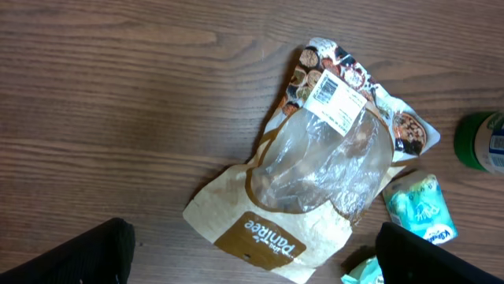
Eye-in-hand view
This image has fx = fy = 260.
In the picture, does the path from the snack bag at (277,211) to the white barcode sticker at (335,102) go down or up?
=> up
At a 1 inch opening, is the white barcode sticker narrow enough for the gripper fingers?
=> No.
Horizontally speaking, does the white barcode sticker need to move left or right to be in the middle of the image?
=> left
